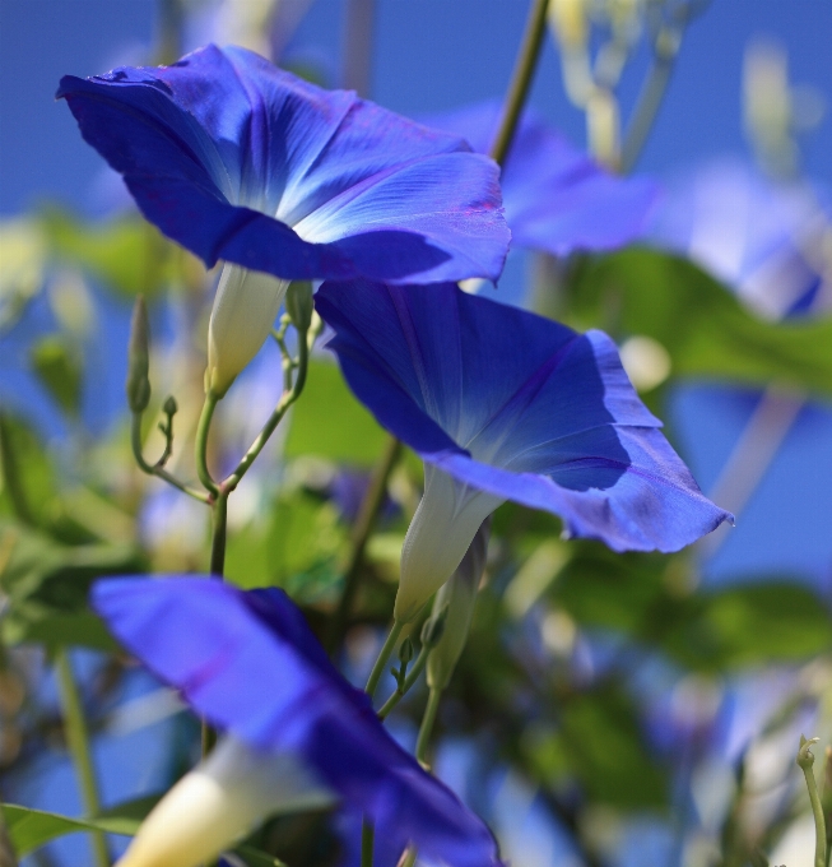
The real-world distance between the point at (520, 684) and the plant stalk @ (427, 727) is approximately 0.234 m.
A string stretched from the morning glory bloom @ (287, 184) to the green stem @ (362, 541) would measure 0.090 m.
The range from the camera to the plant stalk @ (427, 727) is 0.267 m.
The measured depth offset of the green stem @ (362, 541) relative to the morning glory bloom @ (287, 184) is 0.061 m.
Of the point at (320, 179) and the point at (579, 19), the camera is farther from the point at (579, 19).
